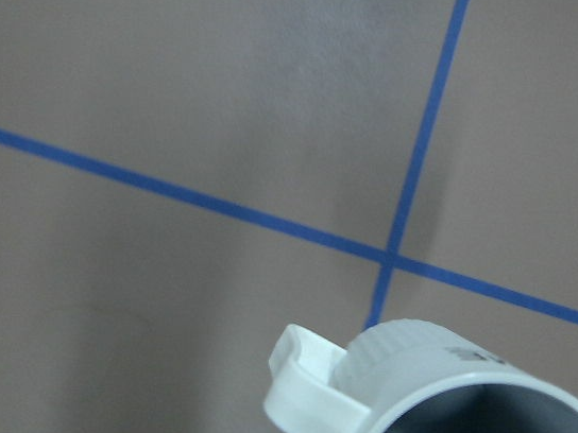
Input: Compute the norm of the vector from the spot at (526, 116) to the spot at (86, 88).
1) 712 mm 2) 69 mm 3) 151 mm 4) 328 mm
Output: 4
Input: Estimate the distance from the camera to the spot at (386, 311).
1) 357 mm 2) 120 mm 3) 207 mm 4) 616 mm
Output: 1
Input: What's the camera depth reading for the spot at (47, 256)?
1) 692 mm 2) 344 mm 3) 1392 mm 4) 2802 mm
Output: 2
